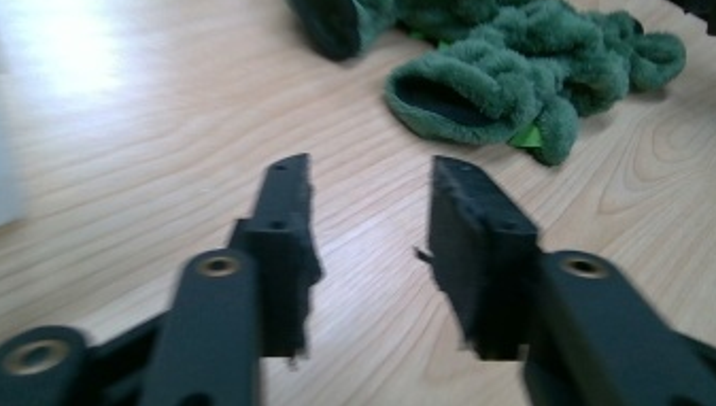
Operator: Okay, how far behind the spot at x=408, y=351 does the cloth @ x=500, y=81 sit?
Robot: About 0.068 m.
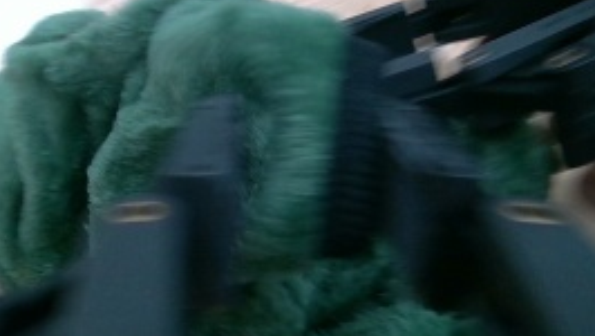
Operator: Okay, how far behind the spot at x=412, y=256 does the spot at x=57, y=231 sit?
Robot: About 0.069 m.
